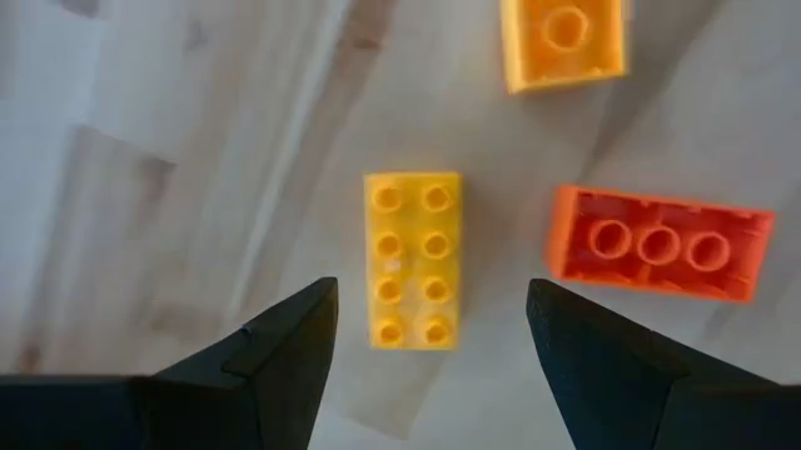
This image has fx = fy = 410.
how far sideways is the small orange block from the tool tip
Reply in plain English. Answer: With respect to the gripper tips, the lateral displacement of the small orange block is 1.6 in to the right.
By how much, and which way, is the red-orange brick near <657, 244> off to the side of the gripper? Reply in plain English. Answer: Taken left-right from the claw, the red-orange brick near <657, 244> is located 3.0 in to the right.
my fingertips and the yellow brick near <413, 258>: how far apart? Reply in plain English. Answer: The yellow brick near <413, 258> lies roughly 1.3 in from the fingertips.
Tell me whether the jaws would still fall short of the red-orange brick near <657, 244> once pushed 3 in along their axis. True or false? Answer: False
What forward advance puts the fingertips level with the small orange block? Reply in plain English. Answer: Projected onto the approach axis, the distance from the fingertips to the small orange block comes to 1.7 in.
